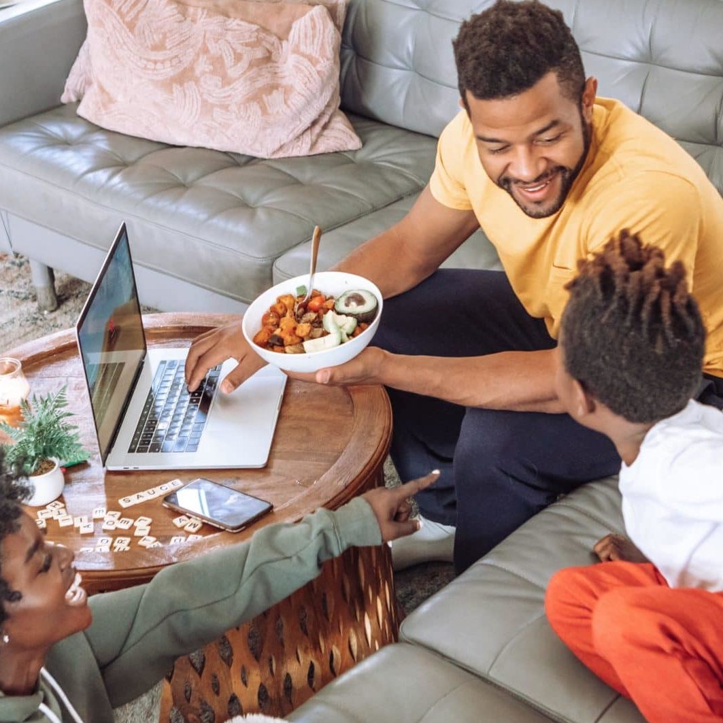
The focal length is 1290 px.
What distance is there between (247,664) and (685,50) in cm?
152

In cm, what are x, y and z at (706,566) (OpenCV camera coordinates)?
(42, 25, 157)

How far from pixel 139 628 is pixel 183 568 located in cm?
10

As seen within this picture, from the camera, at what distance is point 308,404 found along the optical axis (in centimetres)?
214

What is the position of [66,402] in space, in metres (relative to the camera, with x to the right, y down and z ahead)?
(-0.49, 0.07, 2.16)

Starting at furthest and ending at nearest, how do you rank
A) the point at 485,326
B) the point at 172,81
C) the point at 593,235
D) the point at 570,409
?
the point at 172,81
the point at 485,326
the point at 593,235
the point at 570,409

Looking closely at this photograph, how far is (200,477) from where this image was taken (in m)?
1.99

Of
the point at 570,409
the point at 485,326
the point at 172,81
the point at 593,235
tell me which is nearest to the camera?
the point at 570,409

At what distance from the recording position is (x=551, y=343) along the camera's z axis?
2317mm

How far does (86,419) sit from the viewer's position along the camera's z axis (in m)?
2.16

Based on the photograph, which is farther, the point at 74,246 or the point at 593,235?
the point at 74,246

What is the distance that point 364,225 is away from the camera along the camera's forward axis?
276 cm

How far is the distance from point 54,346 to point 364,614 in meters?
0.75

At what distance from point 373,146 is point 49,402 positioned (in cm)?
128

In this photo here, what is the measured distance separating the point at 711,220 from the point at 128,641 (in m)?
1.03

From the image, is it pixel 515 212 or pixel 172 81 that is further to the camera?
pixel 172 81

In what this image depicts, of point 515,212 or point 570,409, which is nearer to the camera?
point 570,409

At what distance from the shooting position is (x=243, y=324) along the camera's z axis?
210 cm

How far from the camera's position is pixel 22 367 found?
2287 mm

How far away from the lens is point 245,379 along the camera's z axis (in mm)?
2183

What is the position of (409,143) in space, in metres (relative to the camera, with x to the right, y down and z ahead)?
(0.11, -0.53, 3.09)

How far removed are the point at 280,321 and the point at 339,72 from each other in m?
1.23

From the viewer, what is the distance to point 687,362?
4.93 feet
